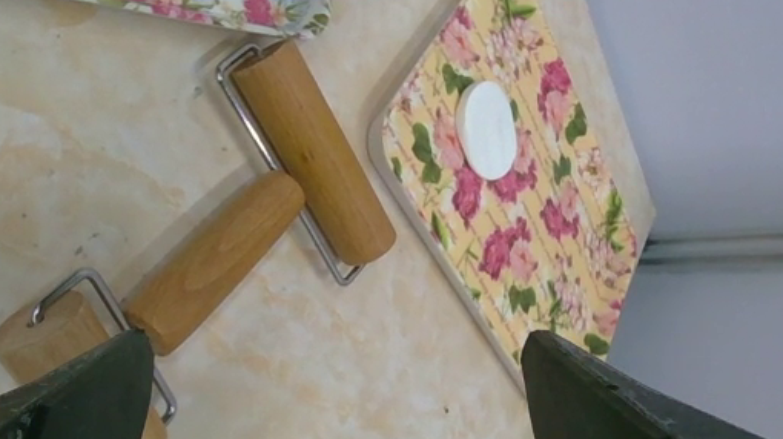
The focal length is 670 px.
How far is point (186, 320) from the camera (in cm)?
24.0
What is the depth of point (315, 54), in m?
0.326
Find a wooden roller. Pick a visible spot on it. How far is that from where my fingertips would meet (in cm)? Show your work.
Where the fingertips would meet: pixel (337, 343), depth ≈ 14.9 cm
Wooden roller: pixel (275, 82), depth ≈ 27.7 cm
Ahead = object depth − fingertip depth = 27.7 − 14.9 = 12.8 cm
Right of the fingertips ≈ -2.9 cm
Down from the fingertips ≈ -9.1 cm
Straight-line distance = √(ahead² + right² + down²) = √(12.8² + (-2.9)² + (-9.1)²) = 16.0 cm
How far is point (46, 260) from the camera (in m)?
0.227
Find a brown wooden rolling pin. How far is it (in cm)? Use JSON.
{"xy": [212, 261], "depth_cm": 24.9}
